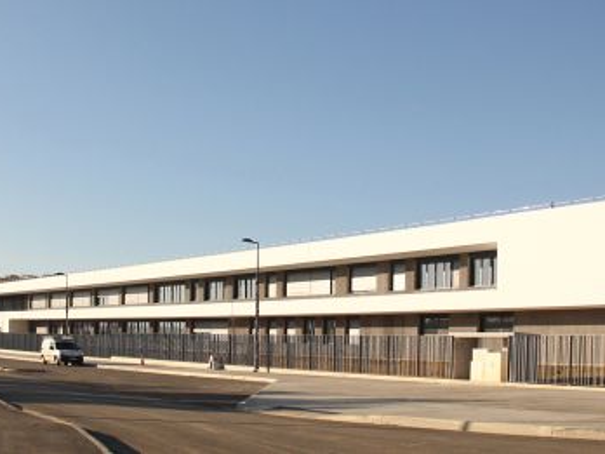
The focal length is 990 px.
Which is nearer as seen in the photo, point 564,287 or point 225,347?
point 564,287

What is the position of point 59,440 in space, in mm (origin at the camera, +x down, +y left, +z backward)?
(3581, 4062, -16568)

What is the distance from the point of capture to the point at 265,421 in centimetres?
2388

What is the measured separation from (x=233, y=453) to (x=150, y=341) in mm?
62925

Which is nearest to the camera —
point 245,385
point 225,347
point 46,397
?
point 46,397

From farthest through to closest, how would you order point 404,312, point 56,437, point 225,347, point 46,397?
point 225,347 → point 404,312 → point 46,397 → point 56,437

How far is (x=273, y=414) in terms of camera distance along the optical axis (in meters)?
27.2

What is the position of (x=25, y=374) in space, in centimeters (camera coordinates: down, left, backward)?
(770, 1445, -5150)

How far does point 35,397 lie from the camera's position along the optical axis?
31.6m

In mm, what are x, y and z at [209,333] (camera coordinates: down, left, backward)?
(8158, 7158, -76357)

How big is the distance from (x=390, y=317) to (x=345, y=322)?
475cm

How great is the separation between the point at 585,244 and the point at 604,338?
4.75m

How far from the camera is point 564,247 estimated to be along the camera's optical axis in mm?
46319

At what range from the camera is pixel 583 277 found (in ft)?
148

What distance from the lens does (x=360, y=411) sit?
1064 inches

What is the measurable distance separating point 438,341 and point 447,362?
4.08 feet

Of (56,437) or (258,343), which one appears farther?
(258,343)

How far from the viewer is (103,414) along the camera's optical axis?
80.1 feet

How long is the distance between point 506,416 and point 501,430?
279 centimetres

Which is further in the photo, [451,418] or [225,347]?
[225,347]

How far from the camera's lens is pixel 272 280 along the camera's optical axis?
236 ft

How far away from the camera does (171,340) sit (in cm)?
7492

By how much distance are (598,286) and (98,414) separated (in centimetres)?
2710
